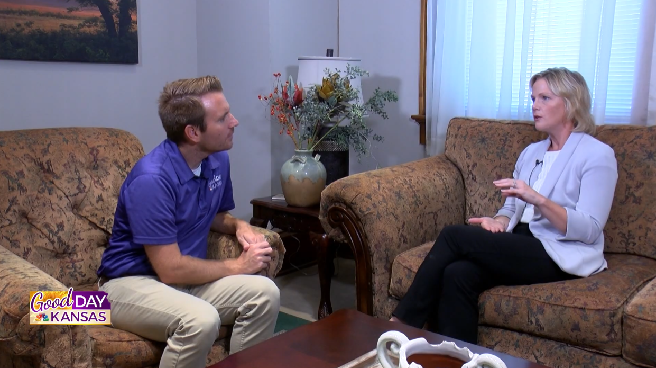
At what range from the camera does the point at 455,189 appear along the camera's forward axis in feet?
8.35

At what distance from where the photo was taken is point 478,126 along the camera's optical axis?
2609 mm

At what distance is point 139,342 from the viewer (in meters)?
1.59

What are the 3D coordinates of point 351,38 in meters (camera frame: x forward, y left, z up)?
(3.47, -0.14, 0.85)

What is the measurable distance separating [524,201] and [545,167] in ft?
0.71

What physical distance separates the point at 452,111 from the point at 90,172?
176 cm

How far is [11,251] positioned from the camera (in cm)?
171

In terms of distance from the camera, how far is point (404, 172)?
2.40m

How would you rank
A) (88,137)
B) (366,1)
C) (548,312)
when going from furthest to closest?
1. (366,1)
2. (88,137)
3. (548,312)

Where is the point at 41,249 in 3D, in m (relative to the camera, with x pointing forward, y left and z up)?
(1.87, 0.91, -0.21)

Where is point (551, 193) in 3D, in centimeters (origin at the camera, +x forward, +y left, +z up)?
(206, -78, -3)

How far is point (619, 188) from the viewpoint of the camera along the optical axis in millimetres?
2211

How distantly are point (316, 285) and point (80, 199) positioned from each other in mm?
1523

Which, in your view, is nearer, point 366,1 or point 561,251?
point 561,251

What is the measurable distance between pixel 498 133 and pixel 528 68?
44 cm

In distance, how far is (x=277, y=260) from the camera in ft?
6.40

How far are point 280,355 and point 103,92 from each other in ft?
7.72

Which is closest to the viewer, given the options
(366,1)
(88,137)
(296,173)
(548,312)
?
(548,312)

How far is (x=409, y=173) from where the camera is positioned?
2.40m

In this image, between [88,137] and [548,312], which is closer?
[548,312]

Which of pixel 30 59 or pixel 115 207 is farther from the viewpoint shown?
pixel 30 59

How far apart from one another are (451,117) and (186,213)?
1.65m

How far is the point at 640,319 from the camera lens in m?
1.64
